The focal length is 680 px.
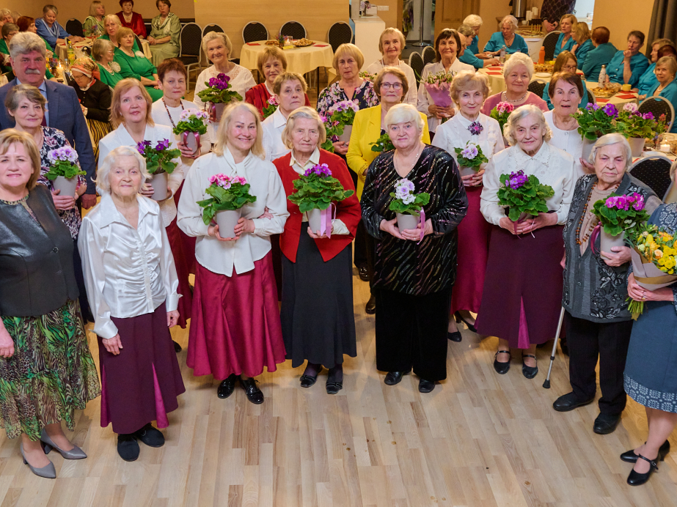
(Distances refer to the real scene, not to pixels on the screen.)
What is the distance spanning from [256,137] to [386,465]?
1.85 metres

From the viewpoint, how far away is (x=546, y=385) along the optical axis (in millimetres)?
4143

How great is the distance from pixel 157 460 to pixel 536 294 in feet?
7.74

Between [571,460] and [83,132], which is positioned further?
[83,132]

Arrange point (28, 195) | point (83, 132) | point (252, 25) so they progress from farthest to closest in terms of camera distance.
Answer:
point (252, 25) → point (83, 132) → point (28, 195)

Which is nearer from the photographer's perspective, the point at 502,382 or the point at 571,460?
the point at 571,460

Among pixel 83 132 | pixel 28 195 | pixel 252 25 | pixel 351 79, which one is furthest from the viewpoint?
pixel 252 25

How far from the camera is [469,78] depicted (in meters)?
4.26

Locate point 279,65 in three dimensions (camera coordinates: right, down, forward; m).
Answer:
(-0.49, -1.56, 5.61)

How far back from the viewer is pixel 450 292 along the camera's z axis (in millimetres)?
3897

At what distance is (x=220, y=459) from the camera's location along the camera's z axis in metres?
3.52

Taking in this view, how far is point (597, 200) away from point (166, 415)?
8.41 ft

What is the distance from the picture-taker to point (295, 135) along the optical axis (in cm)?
366

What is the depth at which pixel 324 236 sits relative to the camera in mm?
3589

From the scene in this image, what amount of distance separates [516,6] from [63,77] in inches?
392

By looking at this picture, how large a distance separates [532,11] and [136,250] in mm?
13601

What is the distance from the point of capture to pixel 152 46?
42.5ft

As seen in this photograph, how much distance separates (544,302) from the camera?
408cm

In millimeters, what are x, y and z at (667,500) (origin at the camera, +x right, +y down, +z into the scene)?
(1559, 1175, 3210)

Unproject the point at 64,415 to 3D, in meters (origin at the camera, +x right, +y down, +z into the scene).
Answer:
(-1.37, 0.81, 3.34)

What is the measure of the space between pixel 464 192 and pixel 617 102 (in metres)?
4.31

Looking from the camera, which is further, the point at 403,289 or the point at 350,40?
the point at 350,40

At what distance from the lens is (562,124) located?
431cm
